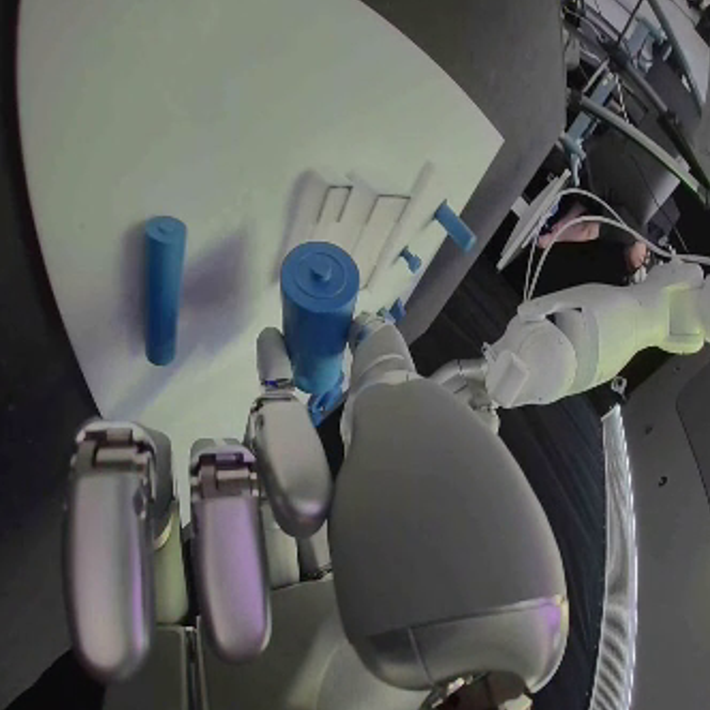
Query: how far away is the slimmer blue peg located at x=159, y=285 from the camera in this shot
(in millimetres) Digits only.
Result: 85
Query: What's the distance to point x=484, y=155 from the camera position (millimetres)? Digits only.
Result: 262
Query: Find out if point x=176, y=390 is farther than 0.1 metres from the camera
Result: Yes.
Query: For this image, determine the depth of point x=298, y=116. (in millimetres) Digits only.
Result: 104
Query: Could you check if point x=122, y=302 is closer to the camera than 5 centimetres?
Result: No.
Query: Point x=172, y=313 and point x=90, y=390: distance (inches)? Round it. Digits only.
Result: 2
